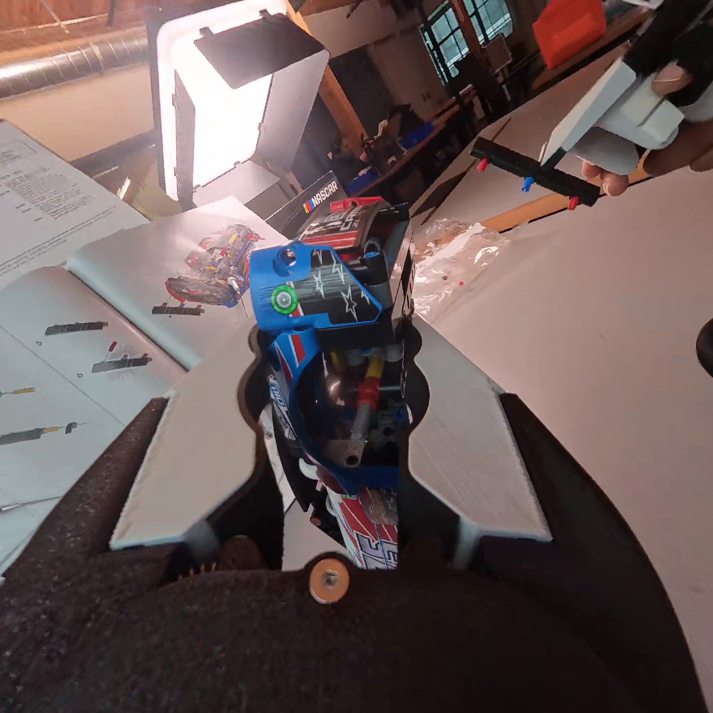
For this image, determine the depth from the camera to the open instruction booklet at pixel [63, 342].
About 332 millimetres.

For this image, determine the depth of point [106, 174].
About 3281 millimetres.

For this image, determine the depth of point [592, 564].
About 59 millimetres.

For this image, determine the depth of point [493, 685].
About 43 millimetres.

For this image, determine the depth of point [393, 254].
About 116 millimetres.

